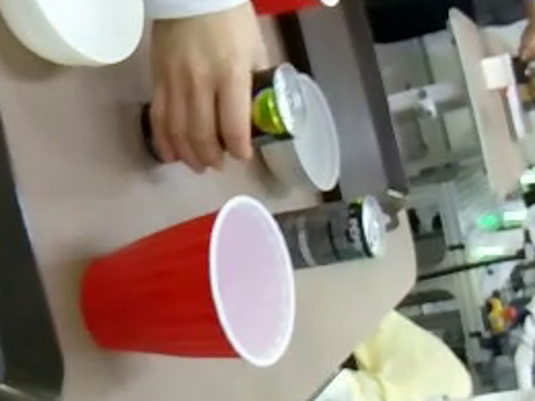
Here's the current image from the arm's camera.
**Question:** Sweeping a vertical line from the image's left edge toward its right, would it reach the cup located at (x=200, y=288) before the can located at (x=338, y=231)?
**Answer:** yes

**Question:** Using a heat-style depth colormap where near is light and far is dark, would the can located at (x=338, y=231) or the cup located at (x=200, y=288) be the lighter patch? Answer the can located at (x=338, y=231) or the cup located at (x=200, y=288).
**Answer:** the cup

